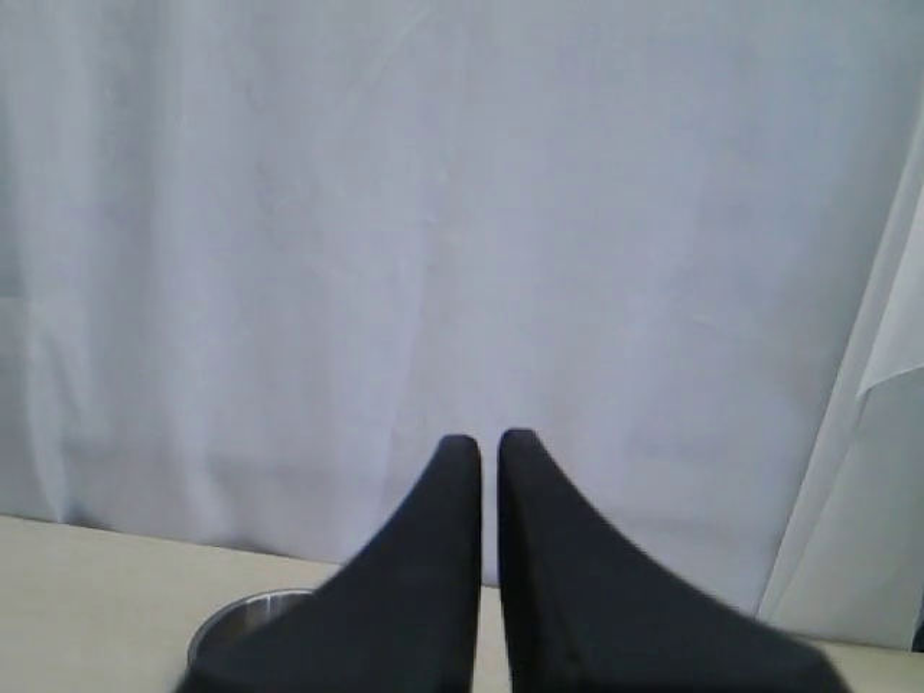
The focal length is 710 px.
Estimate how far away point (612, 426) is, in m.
0.825
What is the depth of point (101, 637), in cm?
72.5
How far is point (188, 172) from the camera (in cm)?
80.3
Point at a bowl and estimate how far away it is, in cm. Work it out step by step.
Pixel: (251, 612)
Opposite edges: (189, 644), (294, 589)
Apparent span = sqrt((294 - 189)**2 + (644 - 589)**2) = 119 px
Physical span ~ 12.3 cm
Distance from the camera = focal length * physical span / apparent span = 710 * 12.3 / 119 = 73.4 cm
